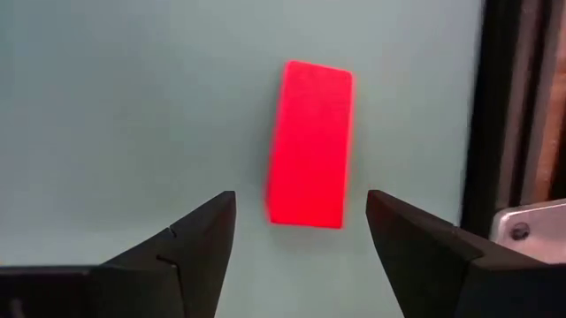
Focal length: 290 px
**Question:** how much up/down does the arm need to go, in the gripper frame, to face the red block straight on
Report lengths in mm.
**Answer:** Up 17mm.

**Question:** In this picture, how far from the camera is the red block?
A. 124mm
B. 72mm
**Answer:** A. 124mm

